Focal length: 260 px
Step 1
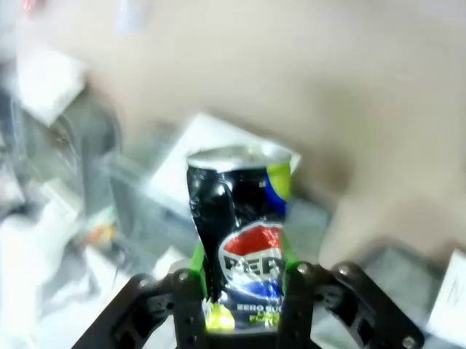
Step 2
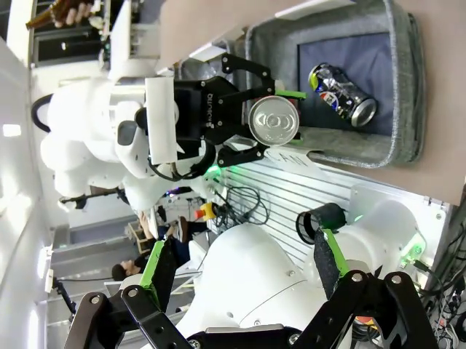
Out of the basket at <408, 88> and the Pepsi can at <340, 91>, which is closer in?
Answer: The basket
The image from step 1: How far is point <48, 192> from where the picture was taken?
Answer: 0.477m
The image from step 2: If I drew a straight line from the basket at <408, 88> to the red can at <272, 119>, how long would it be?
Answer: 0.176m
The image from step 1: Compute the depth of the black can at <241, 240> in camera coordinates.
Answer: 0.116m
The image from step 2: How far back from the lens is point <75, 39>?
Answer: 3.689m
